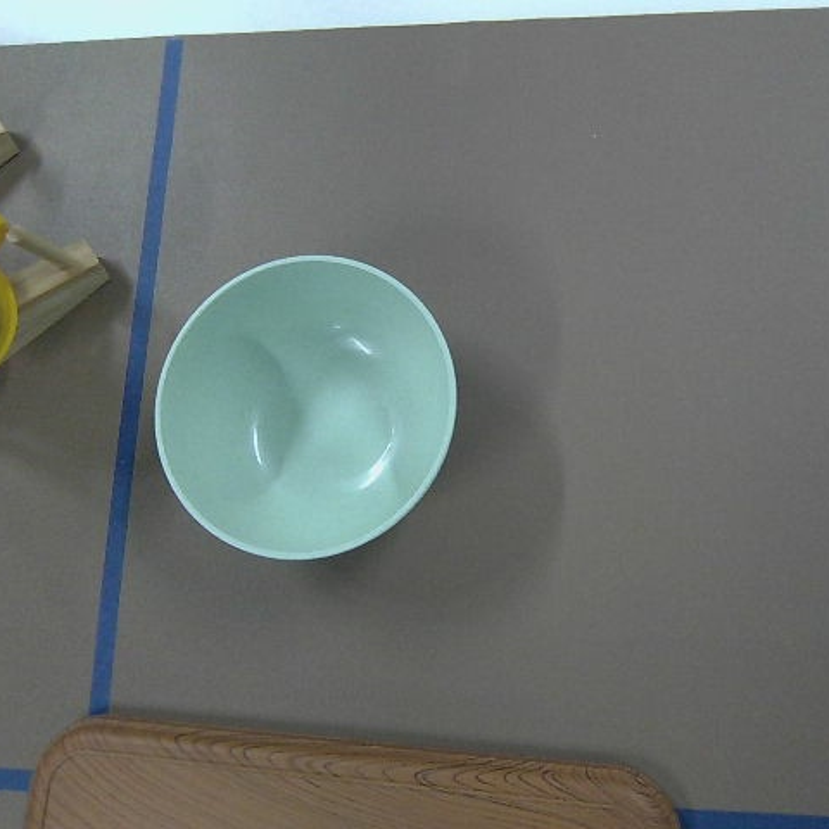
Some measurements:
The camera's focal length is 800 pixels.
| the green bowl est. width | 0.133 meters |
